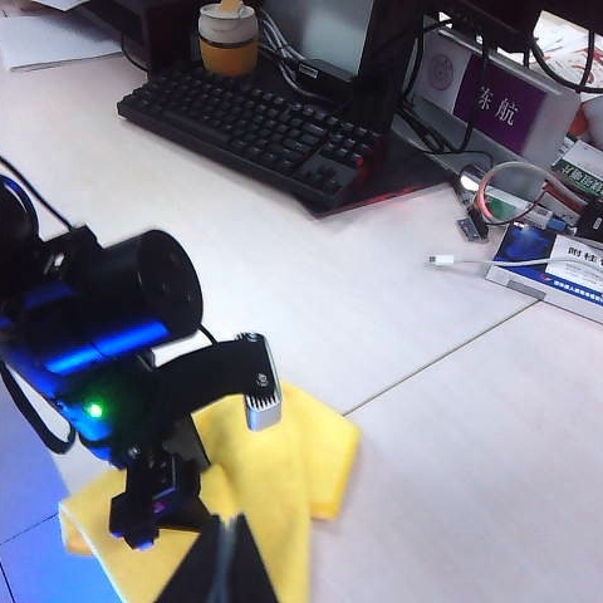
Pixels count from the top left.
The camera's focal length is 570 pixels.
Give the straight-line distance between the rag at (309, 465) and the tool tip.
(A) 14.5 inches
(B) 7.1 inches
A
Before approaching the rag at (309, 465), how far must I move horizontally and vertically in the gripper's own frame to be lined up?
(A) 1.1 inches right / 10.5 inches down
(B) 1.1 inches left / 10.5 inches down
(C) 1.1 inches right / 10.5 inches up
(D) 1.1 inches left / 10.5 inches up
A
